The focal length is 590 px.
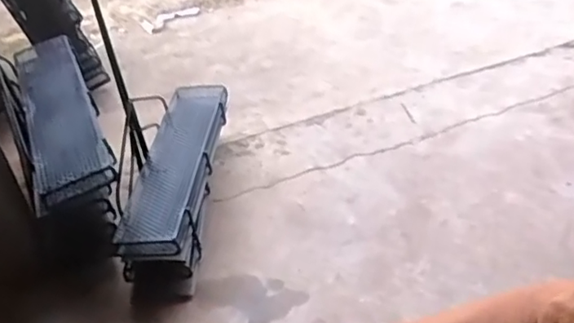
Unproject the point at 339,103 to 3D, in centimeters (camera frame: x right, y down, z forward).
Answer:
(17.3, -19.1, 192.9)

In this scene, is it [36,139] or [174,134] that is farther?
[174,134]

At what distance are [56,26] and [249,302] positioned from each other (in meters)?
1.193

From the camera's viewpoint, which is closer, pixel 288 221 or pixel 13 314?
pixel 13 314

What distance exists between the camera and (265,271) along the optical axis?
4.591 ft

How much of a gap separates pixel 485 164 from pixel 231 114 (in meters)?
0.815

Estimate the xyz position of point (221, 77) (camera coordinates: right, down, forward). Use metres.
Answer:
(-0.242, -0.308, 2.168)

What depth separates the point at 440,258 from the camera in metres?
1.366

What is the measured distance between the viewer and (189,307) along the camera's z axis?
1285 millimetres

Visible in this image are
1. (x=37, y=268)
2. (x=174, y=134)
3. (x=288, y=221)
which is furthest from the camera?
(x=174, y=134)

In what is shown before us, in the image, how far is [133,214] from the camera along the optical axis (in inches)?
52.59

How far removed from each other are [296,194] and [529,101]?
81.2cm

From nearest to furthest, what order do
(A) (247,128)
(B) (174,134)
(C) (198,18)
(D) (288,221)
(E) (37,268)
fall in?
(E) (37,268) → (D) (288,221) → (B) (174,134) → (A) (247,128) → (C) (198,18)

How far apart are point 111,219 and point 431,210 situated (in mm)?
789

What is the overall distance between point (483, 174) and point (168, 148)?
33.64 inches

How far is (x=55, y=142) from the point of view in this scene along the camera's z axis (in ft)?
4.156

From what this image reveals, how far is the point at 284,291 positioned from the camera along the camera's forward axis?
1.306 metres

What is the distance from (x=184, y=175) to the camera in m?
1.365

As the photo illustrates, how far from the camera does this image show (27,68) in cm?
155.0

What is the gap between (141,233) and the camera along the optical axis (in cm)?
124.1

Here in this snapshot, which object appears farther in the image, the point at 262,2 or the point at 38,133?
the point at 262,2

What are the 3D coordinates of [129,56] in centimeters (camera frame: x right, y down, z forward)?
(-63.2, -42.0, 235.5)

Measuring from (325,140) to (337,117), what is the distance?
12.7 cm
